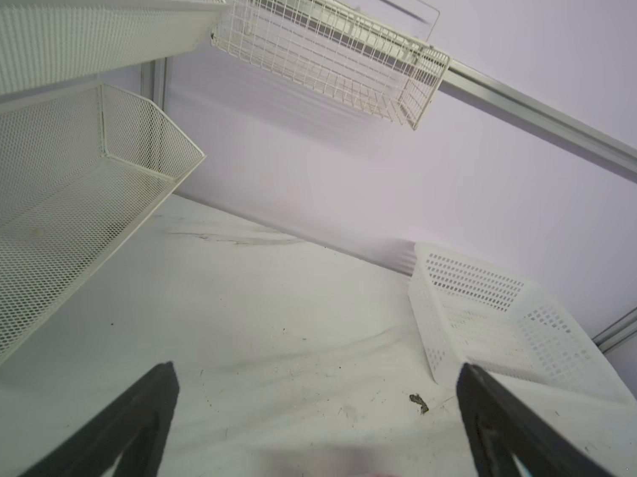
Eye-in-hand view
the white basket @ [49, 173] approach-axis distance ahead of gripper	247 millimetres
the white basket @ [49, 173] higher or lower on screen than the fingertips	higher
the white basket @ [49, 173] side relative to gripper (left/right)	left
